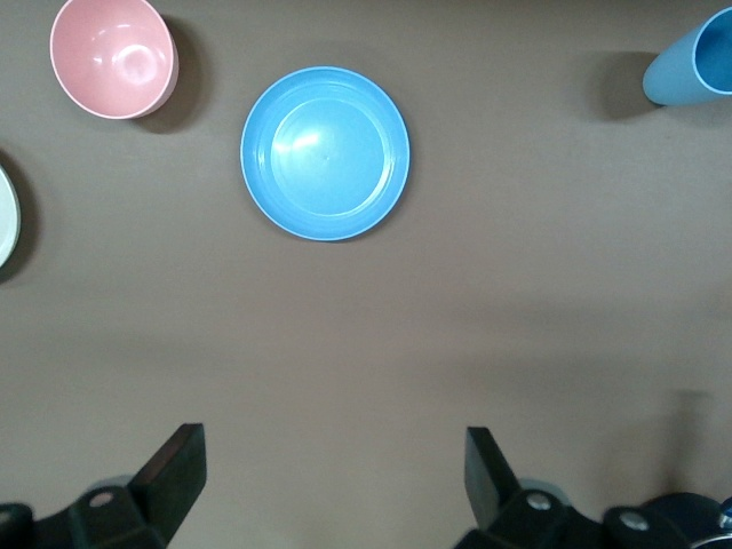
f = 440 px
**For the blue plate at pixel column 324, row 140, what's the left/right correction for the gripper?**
It's 3.9 cm to the left.

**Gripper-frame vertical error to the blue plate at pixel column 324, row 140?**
Move the gripper 17.9 cm up.

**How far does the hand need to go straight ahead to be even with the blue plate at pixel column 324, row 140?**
39.0 cm along the approach axis.

